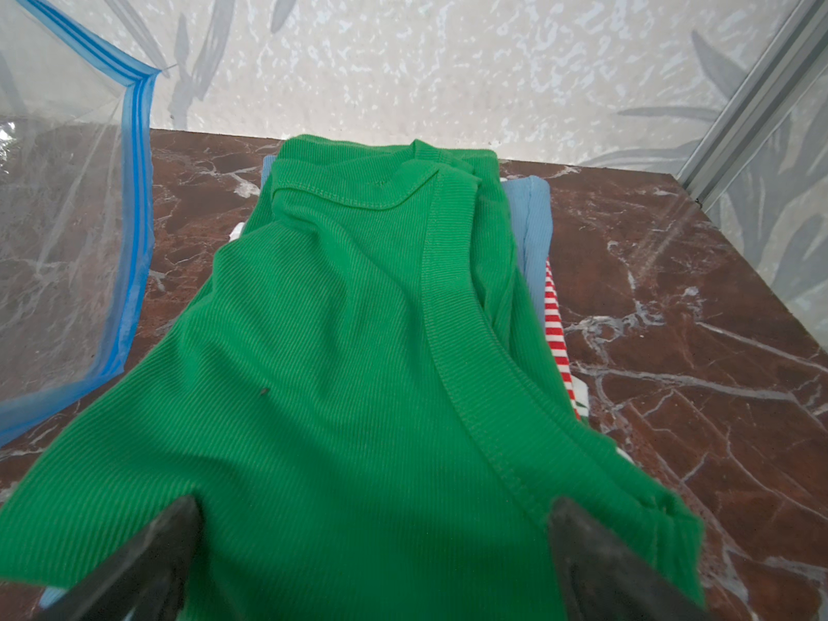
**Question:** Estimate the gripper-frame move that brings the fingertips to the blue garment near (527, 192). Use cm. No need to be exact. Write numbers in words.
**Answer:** right by eleven centimetres, up by five centimetres, forward by nineteen centimetres

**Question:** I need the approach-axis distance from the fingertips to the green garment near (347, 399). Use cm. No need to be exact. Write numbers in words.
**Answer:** four centimetres

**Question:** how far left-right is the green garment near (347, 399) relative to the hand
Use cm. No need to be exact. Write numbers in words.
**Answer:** left by one centimetre

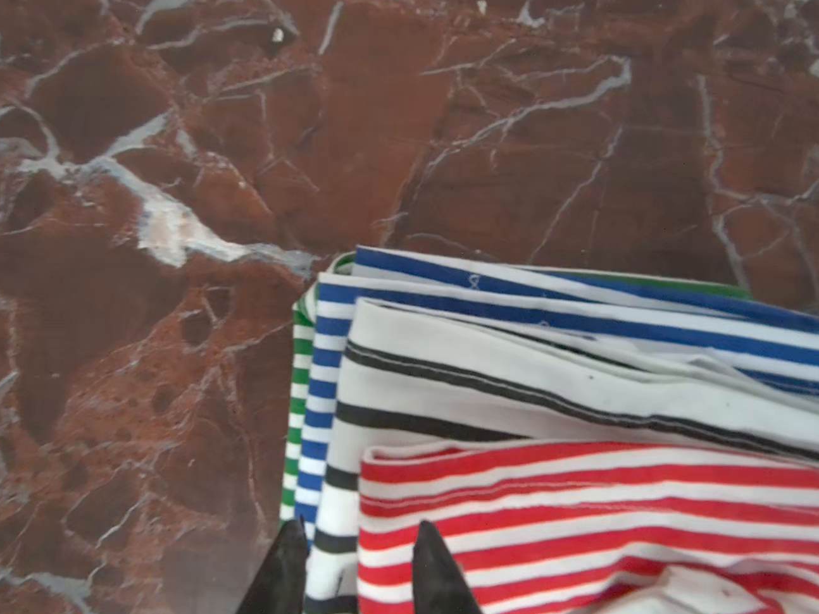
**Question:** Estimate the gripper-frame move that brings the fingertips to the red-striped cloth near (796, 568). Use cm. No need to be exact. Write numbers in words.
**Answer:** right by twelve centimetres, down by three centimetres, forward by one centimetre

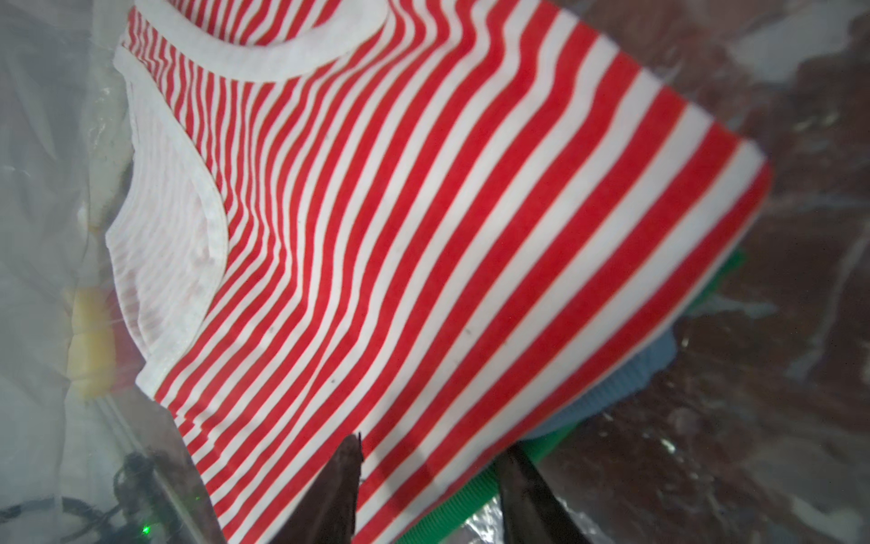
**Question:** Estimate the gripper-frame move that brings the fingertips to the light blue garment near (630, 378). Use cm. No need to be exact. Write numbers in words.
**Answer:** right by four centimetres, up by four centimetres, back by one centimetre

